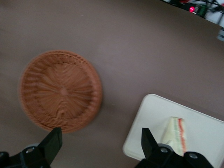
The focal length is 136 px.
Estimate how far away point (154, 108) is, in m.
0.520
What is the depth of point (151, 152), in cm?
11.1
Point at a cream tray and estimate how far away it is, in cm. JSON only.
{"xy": [206, 129], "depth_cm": 52.2}
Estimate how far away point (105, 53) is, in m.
0.513
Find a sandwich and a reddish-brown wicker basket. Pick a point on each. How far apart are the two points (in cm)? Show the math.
Sandwich: at (176, 135), depth ≈ 47.8 cm
Reddish-brown wicker basket: at (61, 90), depth ≈ 51.5 cm
Offset across the image ≈ 44.8 cm
Depth offset = 51.5 - 47.8 = 3.7 cm
Straight-line distance = √(offset across the image² + depth offset²) = √(44.8² + 3.7²) = 45.0 cm
